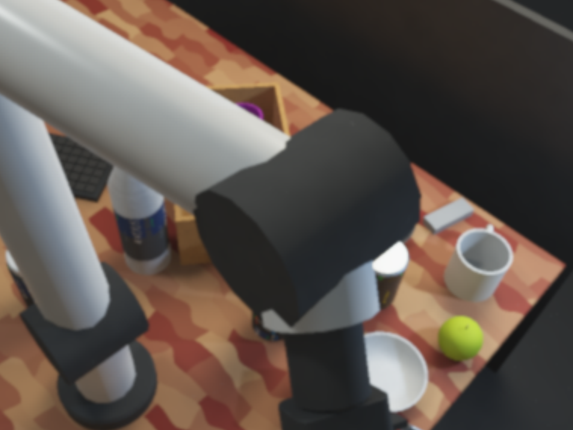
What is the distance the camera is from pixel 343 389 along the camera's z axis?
0.434 metres

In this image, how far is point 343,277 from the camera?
417 millimetres

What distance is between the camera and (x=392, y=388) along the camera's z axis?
0.974 meters

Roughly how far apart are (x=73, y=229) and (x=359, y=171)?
0.372 m

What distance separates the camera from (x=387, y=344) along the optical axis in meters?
1.006

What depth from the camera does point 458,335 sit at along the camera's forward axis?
38.35 inches

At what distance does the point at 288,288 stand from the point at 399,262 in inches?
24.36

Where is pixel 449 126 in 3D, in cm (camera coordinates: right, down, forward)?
(33.8, -18.2, 137.1)

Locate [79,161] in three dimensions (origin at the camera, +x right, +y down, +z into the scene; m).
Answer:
(-0.377, -0.097, 1.198)

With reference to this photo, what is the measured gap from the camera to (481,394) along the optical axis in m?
1.706

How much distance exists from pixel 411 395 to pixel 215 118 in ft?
2.164

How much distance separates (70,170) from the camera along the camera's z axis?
1.184 metres

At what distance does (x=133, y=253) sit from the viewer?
1031mm

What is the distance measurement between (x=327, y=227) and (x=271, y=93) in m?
0.853

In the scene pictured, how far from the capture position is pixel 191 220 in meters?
1.002

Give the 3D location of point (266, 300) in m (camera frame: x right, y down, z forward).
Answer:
(-0.013, 0.056, 0.429)
